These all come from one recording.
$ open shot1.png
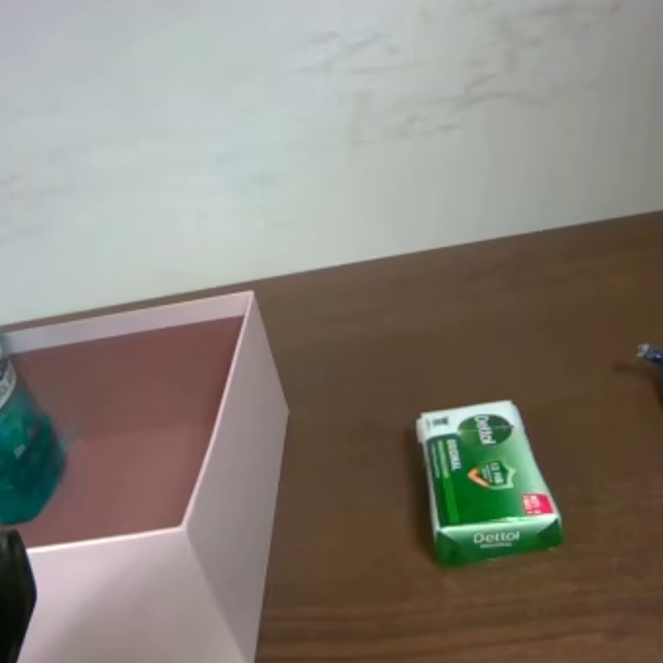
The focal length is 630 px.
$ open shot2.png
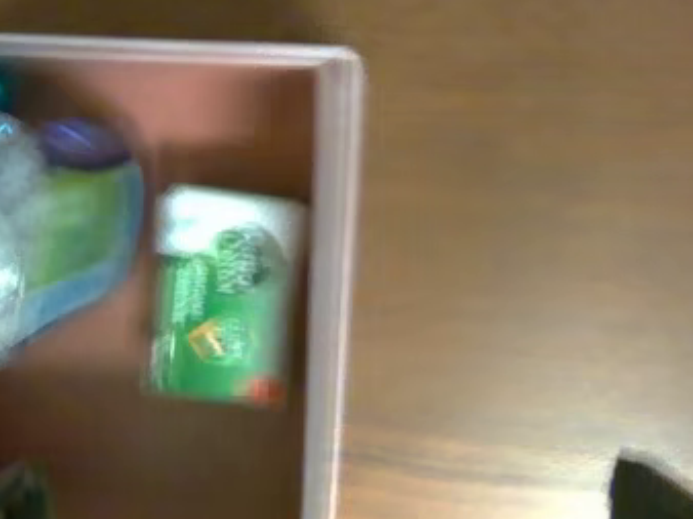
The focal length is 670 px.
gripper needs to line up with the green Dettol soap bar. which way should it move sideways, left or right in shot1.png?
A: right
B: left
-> A: right
